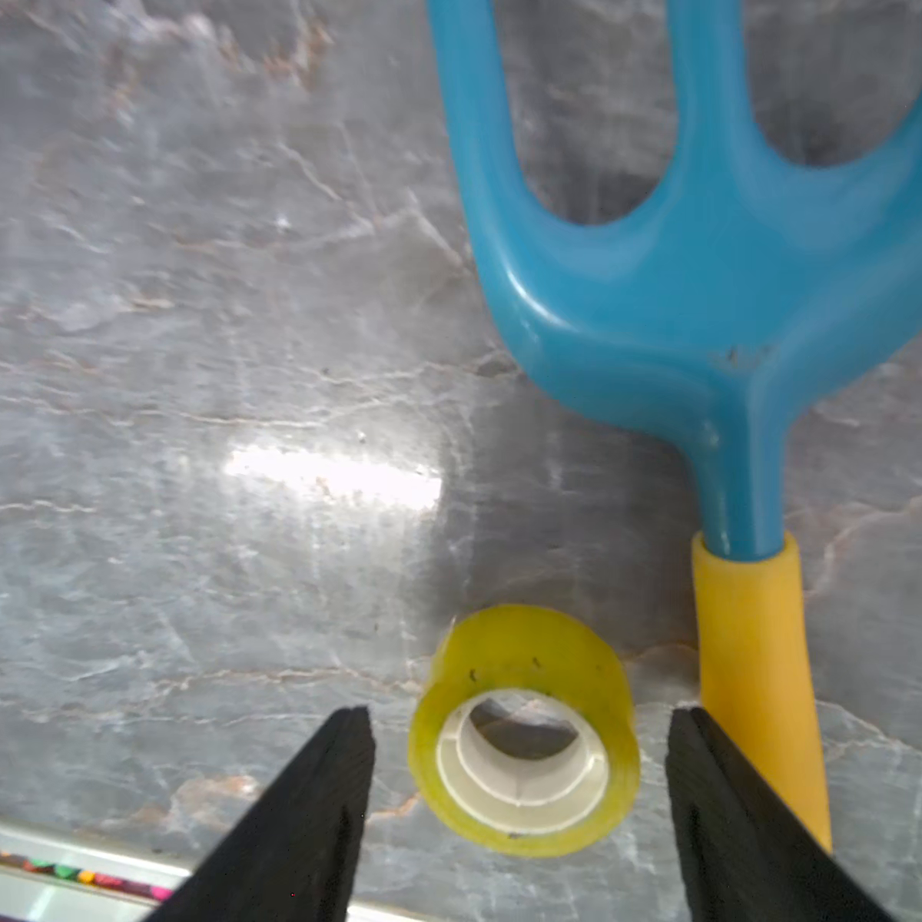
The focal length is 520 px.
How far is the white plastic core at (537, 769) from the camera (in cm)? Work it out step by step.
Physical span: about 3.6 cm
Edge pixels: (443, 725), (601, 799)
Apparent span = sqrt((601 - 443)^2 + (799 - 725)^2) = 174 px
Distance from the camera = focal length * physical span / apparent span = 520 * 3.6 / 174 = 10.8 cm
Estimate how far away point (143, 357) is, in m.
0.11
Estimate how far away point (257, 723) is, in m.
0.13
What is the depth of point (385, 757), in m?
0.13
